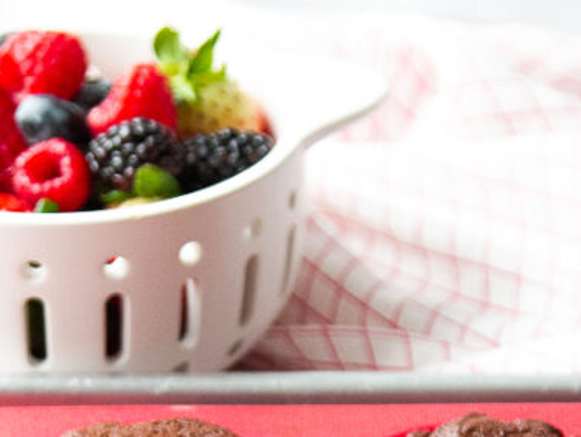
The colander handle is roughly 1.0 inches across.
